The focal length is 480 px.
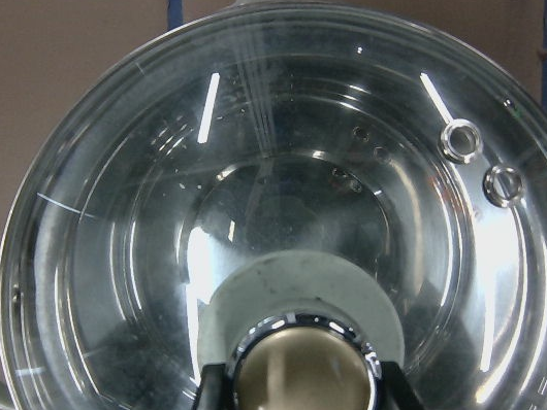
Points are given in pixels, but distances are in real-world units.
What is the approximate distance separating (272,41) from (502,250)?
14.0 centimetres

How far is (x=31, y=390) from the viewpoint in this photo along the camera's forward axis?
19.3cm

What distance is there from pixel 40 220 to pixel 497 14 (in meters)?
0.30

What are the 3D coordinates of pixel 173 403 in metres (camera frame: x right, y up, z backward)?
(-0.051, -0.101, -0.239)

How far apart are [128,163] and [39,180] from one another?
0.04 m

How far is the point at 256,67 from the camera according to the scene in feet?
0.67

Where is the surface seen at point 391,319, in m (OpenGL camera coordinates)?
(0.040, -0.039, -0.160)

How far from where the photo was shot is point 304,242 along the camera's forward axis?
0.28m

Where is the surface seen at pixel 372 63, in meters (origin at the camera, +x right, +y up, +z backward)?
(0.040, 0.057, -0.194)

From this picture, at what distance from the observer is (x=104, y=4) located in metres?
0.31

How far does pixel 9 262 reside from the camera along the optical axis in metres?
0.19

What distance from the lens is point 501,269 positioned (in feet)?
0.73

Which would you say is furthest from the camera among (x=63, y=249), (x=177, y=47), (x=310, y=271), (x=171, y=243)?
(x=171, y=243)

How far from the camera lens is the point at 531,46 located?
312mm

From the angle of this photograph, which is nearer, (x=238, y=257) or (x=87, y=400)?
(x=87, y=400)

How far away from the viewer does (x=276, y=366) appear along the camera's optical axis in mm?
133

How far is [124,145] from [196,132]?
45 mm

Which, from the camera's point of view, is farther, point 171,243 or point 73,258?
point 171,243

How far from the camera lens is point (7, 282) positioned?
0.618 feet

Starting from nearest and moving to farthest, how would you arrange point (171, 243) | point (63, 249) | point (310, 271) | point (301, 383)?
point (301, 383) < point (310, 271) < point (63, 249) < point (171, 243)

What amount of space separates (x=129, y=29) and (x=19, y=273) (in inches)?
7.31

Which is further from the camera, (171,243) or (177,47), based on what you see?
(171,243)

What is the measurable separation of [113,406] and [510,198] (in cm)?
20.1
